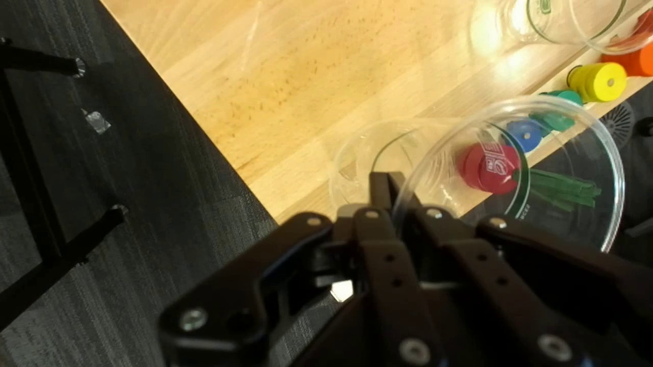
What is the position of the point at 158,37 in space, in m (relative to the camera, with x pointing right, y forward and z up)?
(-0.152, 0.338, 0.133)

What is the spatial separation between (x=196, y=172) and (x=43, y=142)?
18.35 inches

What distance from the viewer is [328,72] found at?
35.7 centimetres

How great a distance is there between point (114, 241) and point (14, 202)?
296mm

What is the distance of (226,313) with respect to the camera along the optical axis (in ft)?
0.27

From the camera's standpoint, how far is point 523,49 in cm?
37.3

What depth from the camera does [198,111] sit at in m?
0.35

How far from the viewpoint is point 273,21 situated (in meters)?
0.34

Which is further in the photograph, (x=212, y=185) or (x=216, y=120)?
(x=212, y=185)

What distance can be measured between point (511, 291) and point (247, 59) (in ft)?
1.05

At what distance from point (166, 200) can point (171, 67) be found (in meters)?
0.99

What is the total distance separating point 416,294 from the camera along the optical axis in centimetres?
8.2

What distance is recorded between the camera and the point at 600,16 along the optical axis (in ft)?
1.23

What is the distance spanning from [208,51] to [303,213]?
273mm

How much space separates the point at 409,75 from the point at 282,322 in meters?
0.31

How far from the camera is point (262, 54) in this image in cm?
34.8

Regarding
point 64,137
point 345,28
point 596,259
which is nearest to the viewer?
point 596,259

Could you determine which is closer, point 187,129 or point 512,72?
point 512,72

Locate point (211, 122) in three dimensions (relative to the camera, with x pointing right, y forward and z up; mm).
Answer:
(-109, 356, 60)

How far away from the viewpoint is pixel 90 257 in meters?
1.25

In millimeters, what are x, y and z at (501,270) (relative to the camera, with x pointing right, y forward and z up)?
(42, 90, -21)

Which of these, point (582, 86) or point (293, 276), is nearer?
point (293, 276)

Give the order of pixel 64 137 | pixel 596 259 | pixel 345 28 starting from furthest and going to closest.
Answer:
pixel 64 137, pixel 345 28, pixel 596 259
